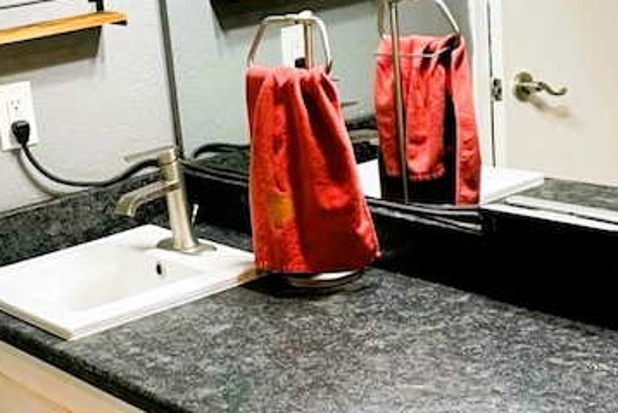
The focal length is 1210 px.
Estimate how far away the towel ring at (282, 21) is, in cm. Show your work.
Endpoints: (247, 55), (332, 55)
Real size ≈ 13.7 cm
Apparent size = 332 - 247 = 85 px
Depth = focal length · real size / apparent size = 1210 · 13.7 / 85 = 195.0 cm
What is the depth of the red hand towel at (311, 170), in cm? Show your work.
Endpoints: (304, 68), (316, 275)
Real size ≈ 31.1 cm
Apparent size = √((316 - 304)² + (275 - 68)²) = 207 px
Depth = focal length · real size / apparent size = 1210 · 31.1 / 207 = 181.8 cm
